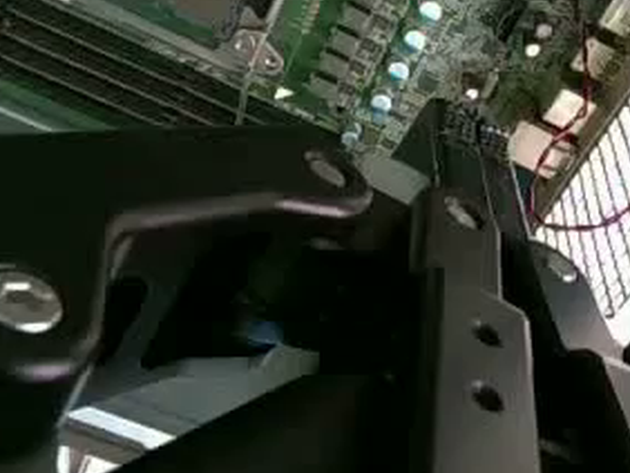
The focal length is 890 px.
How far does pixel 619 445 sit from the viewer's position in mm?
92

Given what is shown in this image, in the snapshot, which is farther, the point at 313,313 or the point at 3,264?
the point at 313,313

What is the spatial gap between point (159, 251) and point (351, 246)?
0.028 meters

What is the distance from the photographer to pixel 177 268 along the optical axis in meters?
0.101

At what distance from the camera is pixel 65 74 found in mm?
368

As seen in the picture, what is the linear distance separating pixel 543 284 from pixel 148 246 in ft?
0.188

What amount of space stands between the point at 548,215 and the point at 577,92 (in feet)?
0.152

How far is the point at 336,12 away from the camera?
342 mm

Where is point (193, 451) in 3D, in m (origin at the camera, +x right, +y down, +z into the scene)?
(-0.011, 0.019, 0.078)

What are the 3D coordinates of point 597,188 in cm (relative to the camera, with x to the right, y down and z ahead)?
(9.4, -1.6, 29.0)

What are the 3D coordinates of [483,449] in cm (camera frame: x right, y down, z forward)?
(1.5, 1.9, 7.8)

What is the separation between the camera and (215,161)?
0.350ft

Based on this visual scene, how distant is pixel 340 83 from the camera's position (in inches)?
13.99

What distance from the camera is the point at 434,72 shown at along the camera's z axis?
35.0 centimetres

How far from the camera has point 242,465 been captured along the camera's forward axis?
0.078m

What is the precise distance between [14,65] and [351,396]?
0.314 metres

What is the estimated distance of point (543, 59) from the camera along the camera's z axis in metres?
0.339

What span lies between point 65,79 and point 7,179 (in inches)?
11.61
